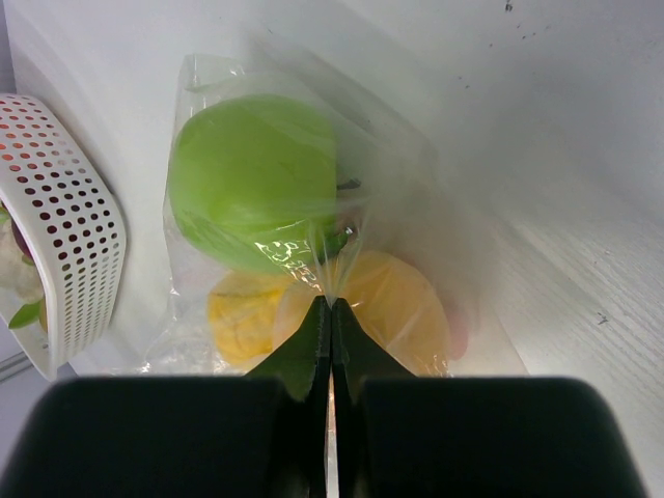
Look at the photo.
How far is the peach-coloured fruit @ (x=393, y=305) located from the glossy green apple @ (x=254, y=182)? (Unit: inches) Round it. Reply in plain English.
distance from the peach-coloured fruit @ (x=393, y=305) to the glossy green apple @ (x=254, y=182) is roughly 3 in
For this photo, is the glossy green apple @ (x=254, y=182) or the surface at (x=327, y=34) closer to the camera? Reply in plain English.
Checking the glossy green apple @ (x=254, y=182) against the surface at (x=327, y=34), the one with less depth is the glossy green apple @ (x=254, y=182).
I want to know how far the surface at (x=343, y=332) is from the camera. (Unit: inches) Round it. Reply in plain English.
Looking through the camera, the surface at (x=343, y=332) is about 4 in away.
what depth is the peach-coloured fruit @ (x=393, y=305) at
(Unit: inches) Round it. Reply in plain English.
The depth of the peach-coloured fruit @ (x=393, y=305) is 7 in.
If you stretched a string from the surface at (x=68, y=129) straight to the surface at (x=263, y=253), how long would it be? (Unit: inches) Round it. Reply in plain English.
The Euclidean distance from the surface at (x=68, y=129) to the surface at (x=263, y=253) measures 14 in.
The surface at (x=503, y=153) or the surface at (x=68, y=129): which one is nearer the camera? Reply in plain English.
In this photo, of the surface at (x=503, y=153) and the surface at (x=68, y=129), the one closer to the camera is the surface at (x=503, y=153).
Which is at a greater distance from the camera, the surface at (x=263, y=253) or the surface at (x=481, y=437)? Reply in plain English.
In terms of distance to the camera, between the surface at (x=263, y=253) and the surface at (x=481, y=437) the larger belongs to the surface at (x=263, y=253).
